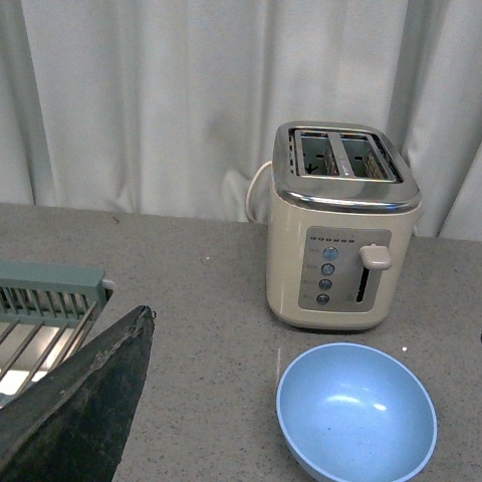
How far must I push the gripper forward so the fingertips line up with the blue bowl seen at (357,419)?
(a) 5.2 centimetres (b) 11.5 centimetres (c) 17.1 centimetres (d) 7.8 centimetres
c
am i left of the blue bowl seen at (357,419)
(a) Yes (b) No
a
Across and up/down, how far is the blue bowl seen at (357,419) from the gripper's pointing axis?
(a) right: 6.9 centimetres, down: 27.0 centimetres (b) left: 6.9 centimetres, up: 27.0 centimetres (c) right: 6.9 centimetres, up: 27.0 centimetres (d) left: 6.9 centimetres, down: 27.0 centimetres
a
